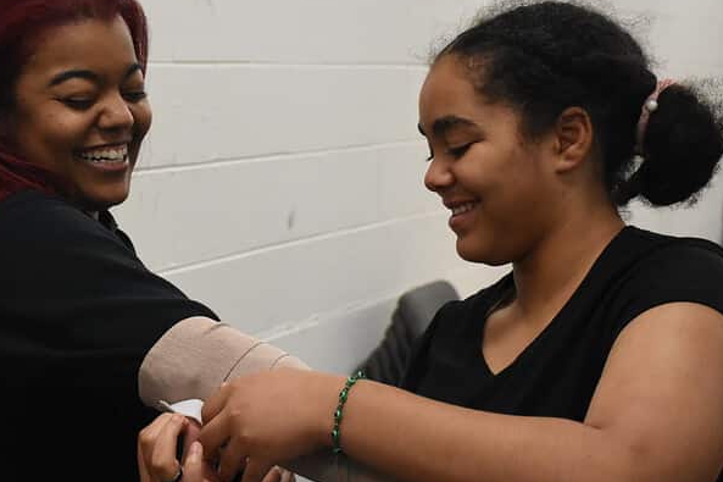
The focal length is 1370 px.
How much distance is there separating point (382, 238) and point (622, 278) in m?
2.53

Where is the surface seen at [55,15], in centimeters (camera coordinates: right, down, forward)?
(-27, -20, 123)

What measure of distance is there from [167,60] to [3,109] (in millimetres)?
1481

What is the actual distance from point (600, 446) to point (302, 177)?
89.8 inches

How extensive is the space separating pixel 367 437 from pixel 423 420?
0.04 metres

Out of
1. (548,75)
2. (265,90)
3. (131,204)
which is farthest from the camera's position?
(265,90)

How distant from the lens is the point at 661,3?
644cm

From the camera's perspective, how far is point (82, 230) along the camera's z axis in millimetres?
1114

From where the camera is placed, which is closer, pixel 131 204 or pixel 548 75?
pixel 548 75

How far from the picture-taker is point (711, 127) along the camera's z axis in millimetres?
1330

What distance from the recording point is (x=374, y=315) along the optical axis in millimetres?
3700

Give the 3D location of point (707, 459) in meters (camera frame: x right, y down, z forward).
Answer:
(0.27, 0.17, 1.07)

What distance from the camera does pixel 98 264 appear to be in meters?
1.08

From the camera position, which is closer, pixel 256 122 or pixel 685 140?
pixel 685 140

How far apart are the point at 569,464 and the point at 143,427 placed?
36 cm

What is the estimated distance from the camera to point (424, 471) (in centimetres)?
104

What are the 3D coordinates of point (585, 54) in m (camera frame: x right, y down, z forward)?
(0.21, -0.17, 1.29)

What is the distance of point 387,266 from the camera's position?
3.78 meters

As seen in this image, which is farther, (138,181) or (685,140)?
(138,181)

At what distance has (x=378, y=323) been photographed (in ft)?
12.2

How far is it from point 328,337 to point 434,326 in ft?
6.60

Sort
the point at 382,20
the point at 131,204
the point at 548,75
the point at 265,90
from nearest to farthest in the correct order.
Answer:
the point at 548,75 < the point at 131,204 < the point at 265,90 < the point at 382,20

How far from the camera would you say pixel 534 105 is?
4.15ft
